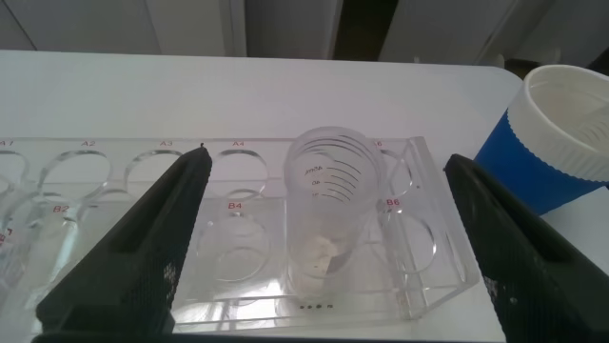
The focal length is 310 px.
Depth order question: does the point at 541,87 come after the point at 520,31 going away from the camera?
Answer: No.
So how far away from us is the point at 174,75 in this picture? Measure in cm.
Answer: 27.6 cm.
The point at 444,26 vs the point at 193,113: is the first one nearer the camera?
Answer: No.
